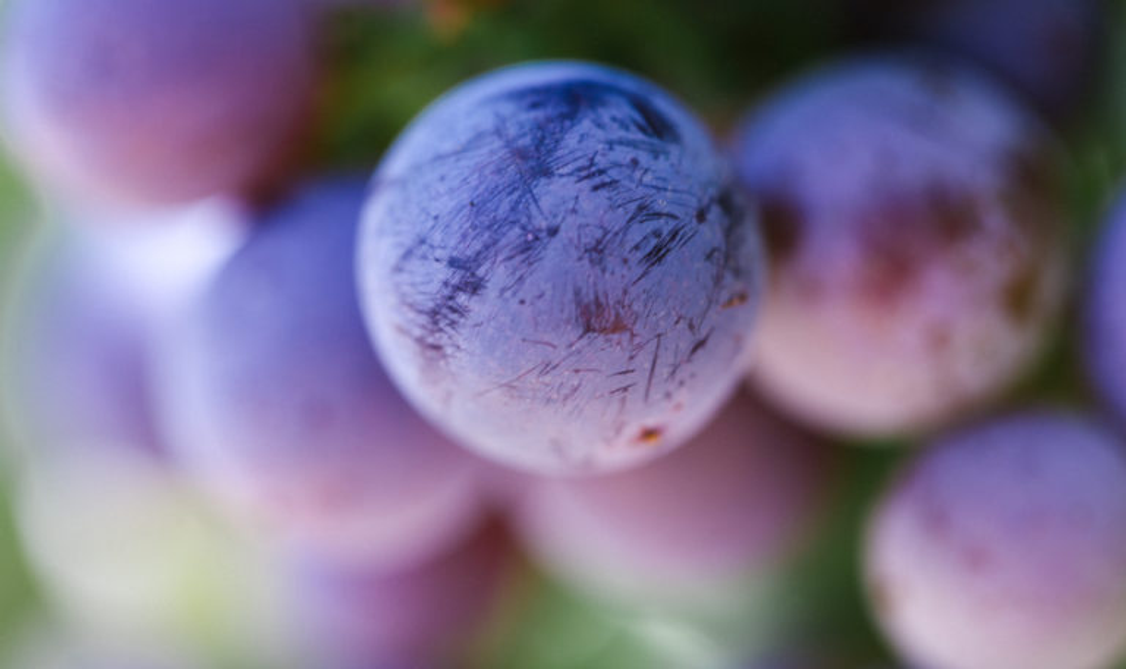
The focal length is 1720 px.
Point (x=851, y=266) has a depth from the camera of 8.0 centimetres.
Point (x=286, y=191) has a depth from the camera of 9.0 centimetres.
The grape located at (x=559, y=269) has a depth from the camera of 6.6 centimetres.
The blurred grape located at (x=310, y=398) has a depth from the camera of 8.4 centimetres.
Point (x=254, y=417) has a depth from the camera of 8.4 centimetres.
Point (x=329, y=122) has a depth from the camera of 9.1 centimetres.
